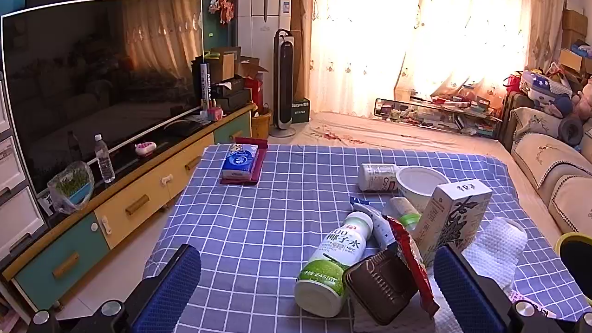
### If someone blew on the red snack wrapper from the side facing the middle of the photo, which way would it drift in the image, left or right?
right

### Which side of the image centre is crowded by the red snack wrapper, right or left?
right

